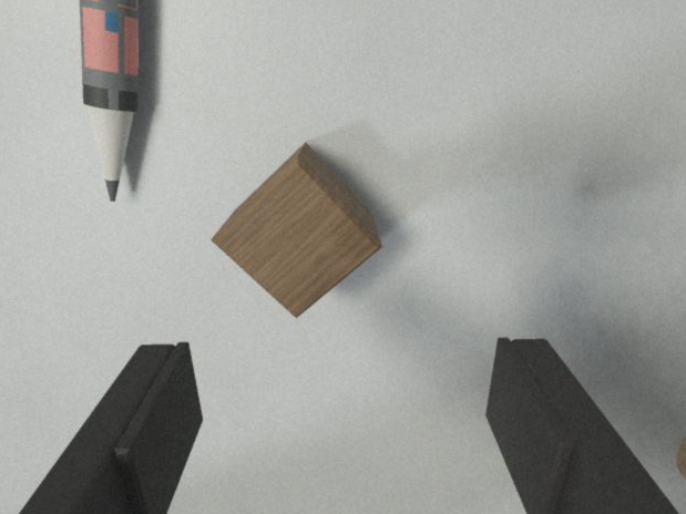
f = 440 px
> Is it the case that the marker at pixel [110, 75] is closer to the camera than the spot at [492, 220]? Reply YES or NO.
YES
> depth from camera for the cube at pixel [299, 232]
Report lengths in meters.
0.146 meters
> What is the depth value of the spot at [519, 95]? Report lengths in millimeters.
171 millimeters
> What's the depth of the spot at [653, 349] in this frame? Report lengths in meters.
0.215 meters
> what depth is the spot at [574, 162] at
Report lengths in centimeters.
18.0 centimeters
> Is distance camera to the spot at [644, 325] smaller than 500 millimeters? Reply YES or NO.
YES
